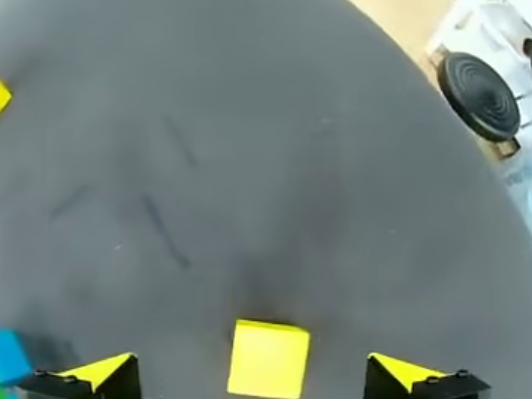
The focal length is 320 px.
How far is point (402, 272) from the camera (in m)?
0.17
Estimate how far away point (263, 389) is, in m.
0.12
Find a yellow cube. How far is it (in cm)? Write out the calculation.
Position in the image: (269, 354)
Edges: (232, 356), (305, 365)
Size in pixels = sqrt((305 - 232)**2 + (365 - 356)**2) = 74 px
Physical size ~ 3.1 cm
Distance from the camera = focal length * physical size / size in pixels = 320 * 3.1 / 74 = 13.4 cm
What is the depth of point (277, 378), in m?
0.12
